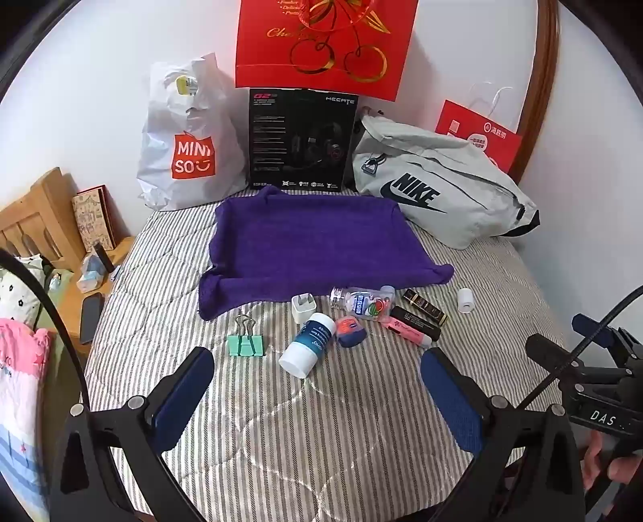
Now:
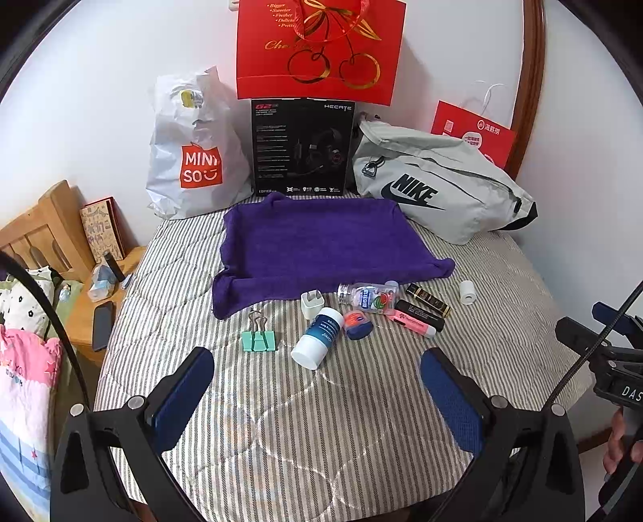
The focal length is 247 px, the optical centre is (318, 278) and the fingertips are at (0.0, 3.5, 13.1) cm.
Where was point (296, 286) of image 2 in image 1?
[288, 288]
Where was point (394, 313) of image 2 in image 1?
[389, 320]
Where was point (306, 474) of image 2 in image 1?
[291, 485]
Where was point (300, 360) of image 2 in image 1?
[288, 368]
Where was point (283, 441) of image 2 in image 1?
[269, 451]
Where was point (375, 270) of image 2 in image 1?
[372, 274]
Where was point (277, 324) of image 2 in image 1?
[266, 328]
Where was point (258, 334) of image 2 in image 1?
[245, 338]
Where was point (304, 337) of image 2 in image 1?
[293, 345]
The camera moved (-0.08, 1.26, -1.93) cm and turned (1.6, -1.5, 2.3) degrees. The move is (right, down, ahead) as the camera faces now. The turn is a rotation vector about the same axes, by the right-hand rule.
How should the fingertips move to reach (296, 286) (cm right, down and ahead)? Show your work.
Same point in image 1: (288, 288)
Lens distortion: small
Without the rotation = (288, 288) rotated by (-1.6, 1.5, -2.3) degrees = (295, 296)
Shift in y = 296 − 286 = 10 px
Pixels from centre = 296 − 278 = 18 px
Depth = (focal length × move down − pixels from centre × move ahead) ÷ shift = (247 × 1.26 − 18 × (-1.93)) ÷ 10 = (311.22 − (-34.74)) ÷ 10 = 345.96 ÷ 10 = 34.6 cm
Right of the camera = (x − centre x) × depth ÷ focal length = (296 − 318) × 34.6 ÷ 247 = -3.1 cm
Down from the camera = (y − centre y) × depth ÷ focal length = (286 − 278) × 34.6 ÷ 247 = 1.1 cm
Offset = (right, down, depth) − fingertips = (-3.1, 1.1, 34.6) − (0.0, 3.5, 13.1) = (-3.1, -2.4, 21.5) cm
Between the fingers? no
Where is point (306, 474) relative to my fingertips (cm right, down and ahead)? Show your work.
Same point in image 1: (291, 485)
Lens distortion: too large to triangulate
Depth ≈ 20.0 cm
Right of the camera ≈ -1.2 cm
Down from the camera ≈ 20.6 cm
Offset = (right, down, depth) − fingertips = (-1.2, 20.6, 20.0) − (0.0, 3.5, 13.1) = (-1.2, 17.1, 6.9) cm
Between the fingers? no
